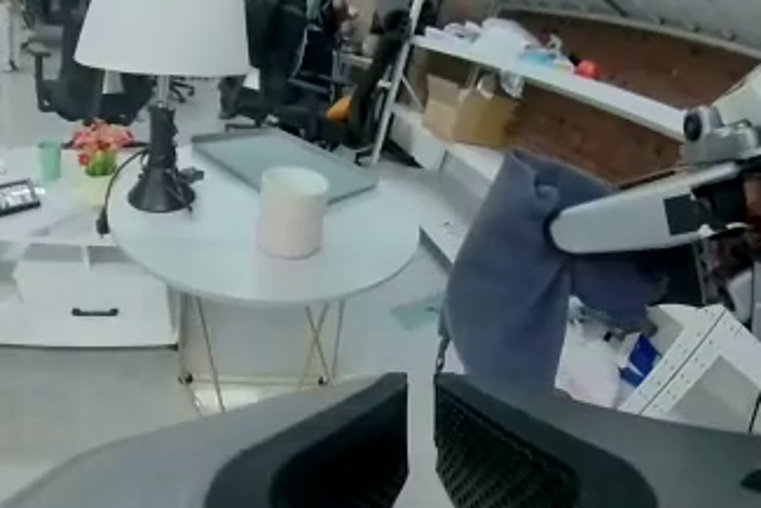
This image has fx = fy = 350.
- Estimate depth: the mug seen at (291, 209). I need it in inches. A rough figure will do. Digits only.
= 16
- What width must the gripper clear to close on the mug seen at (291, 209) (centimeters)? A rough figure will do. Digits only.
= 8
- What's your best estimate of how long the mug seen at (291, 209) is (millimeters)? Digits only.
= 114
